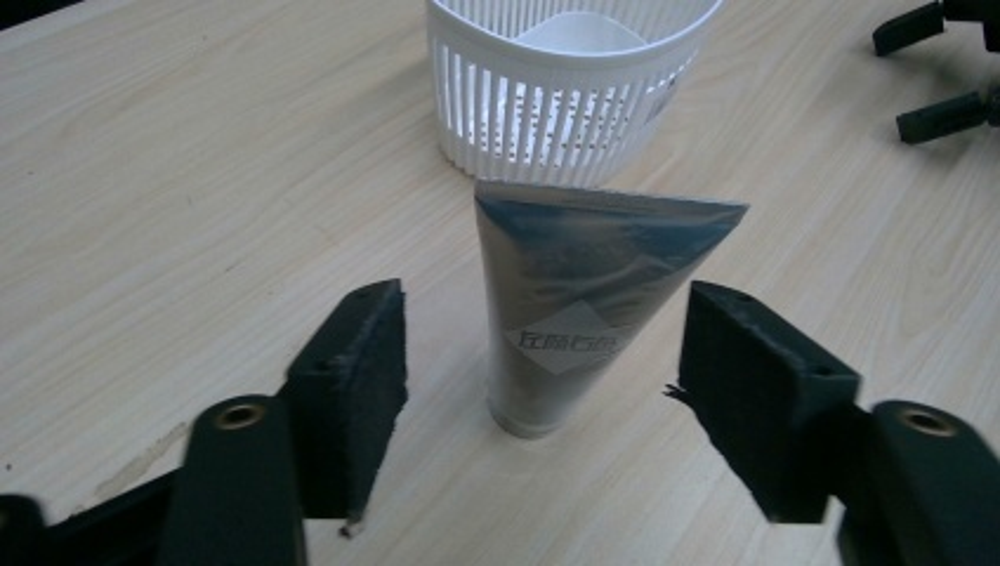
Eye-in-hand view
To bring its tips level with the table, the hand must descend 13 centimeters.
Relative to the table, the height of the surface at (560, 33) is 2 centimeters.
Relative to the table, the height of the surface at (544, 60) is 10 centimeters.
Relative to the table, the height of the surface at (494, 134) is 5 centimeters.
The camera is 23 centimeters above the table.
